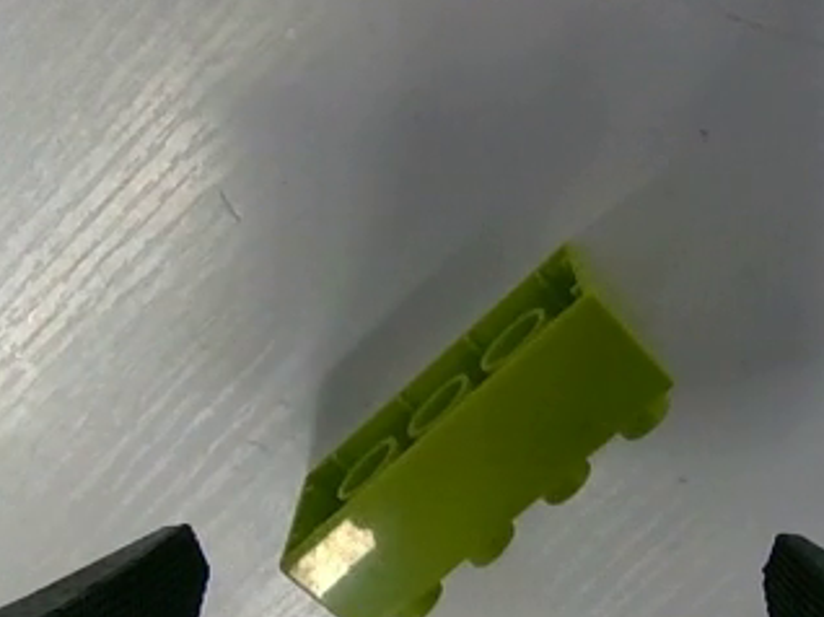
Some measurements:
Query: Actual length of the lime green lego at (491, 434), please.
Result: About 0.061 m, I think.
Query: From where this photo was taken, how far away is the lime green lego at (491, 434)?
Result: 0.141 m or so.
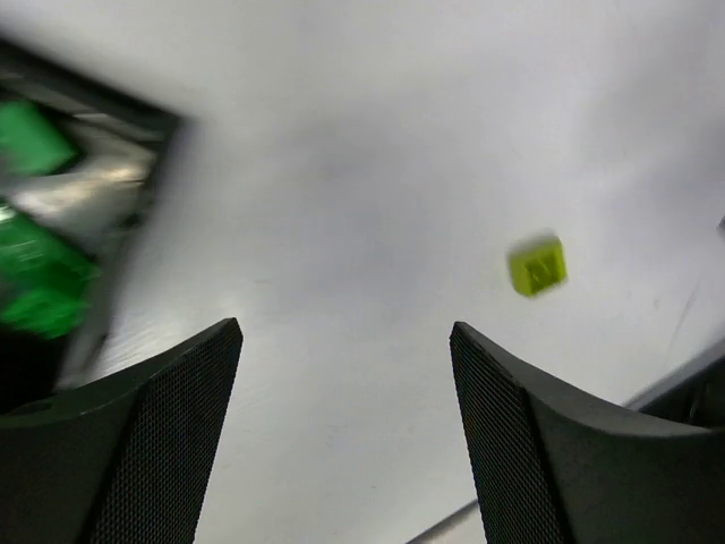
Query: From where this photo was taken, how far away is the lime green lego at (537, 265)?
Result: 0.352 m or so.
